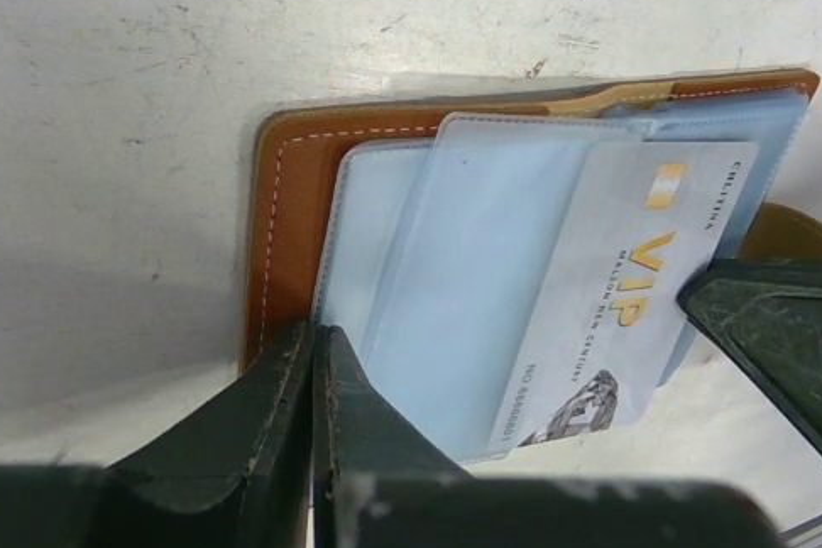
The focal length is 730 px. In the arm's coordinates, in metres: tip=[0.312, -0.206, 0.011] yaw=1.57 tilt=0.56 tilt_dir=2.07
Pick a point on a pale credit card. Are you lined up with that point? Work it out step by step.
Pale credit card: at (657, 190)
Spot straight below the gripper: (302, 323)
Gap right in the picture ≈ 0.087 m
Gap up in the picture ≈ 0.014 m
Picture right, in the arm's axes = (cos(yaw), sin(yaw)) = (cos(1.57), sin(1.57)) = (0.001, 1.000)
Picture up, in the arm's axes = (-sin(yaw), cos(yaw)) = (-1.000, 0.001)
Move = gap right · picture right + gap up · picture up = 0.087 · (0.001, 1.000) + 0.014 · (-1.000, 0.001) = (-0.014, 0.087) m
New position = tip + move = (0.312, -0.206) + (-0.014, 0.087) = (0.298, -0.119) m
Length of the move = √((-0.014)² + 0.087²) = 0.088 m
Lined up (within 0.02 m)? 0.088 ≥ 0.02, so no
